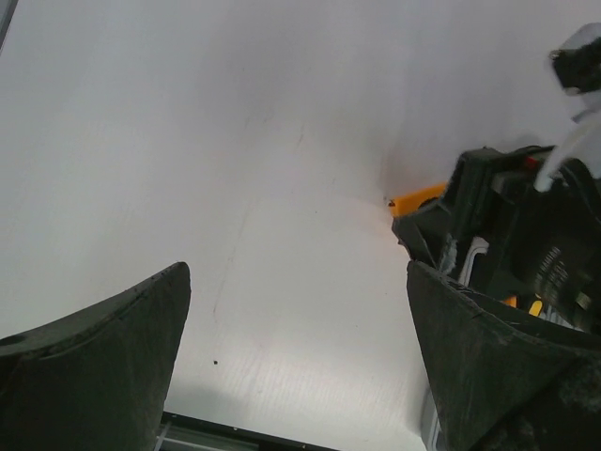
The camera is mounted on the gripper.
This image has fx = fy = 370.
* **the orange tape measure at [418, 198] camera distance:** 33.0cm
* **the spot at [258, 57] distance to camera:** 31.8cm
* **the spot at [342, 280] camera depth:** 33.4cm
